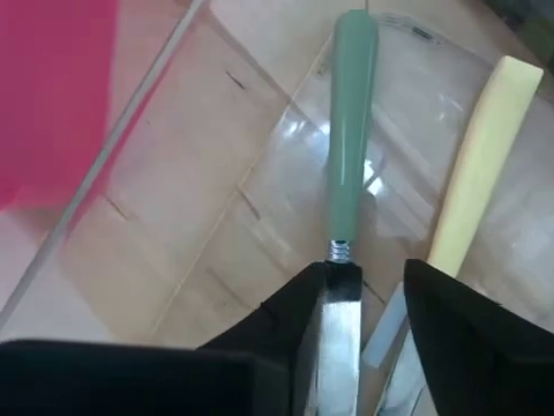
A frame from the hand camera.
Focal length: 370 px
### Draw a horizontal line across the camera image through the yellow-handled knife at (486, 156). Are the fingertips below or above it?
Below.

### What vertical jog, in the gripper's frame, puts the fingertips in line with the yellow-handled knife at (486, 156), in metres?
Up: 0.022 m.

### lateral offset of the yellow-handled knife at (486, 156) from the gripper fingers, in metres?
Right: 0.054 m.

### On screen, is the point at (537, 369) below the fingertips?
Yep.

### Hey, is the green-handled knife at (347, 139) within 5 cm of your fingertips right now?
Nope.

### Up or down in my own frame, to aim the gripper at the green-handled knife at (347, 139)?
Up.

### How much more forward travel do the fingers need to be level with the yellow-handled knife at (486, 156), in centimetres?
5.7 cm.

